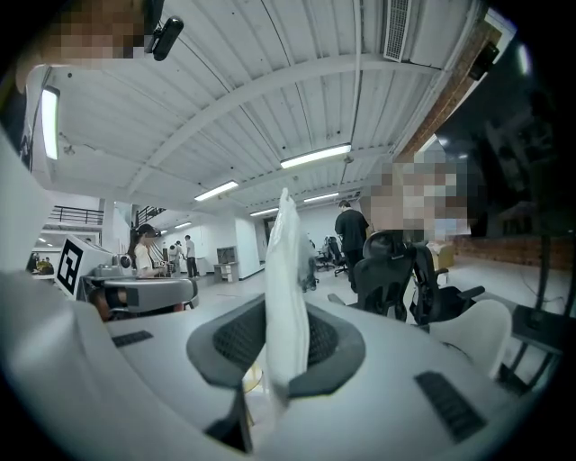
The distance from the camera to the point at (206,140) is 174.5 centimetres.
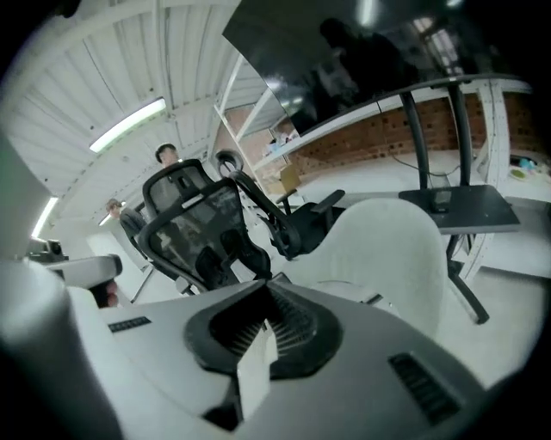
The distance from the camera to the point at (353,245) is 31.5 centimetres.
